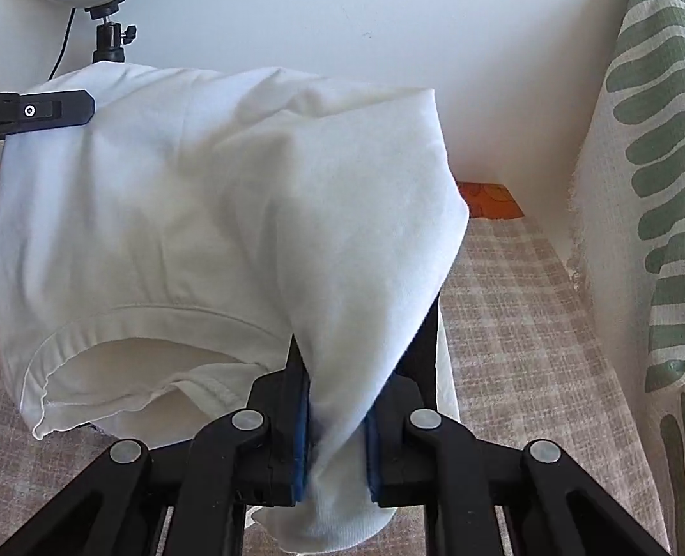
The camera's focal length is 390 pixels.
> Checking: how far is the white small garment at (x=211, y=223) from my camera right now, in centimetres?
Depth: 14.9 centimetres.
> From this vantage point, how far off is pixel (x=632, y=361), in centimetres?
It's 36.6 centimetres away.
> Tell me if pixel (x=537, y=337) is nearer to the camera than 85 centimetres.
Yes.
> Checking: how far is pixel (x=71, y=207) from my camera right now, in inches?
Its depth is about 5.8 inches.
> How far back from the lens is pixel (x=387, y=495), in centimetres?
I'd estimate 6.9 centimetres.
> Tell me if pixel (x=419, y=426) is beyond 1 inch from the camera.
Yes.
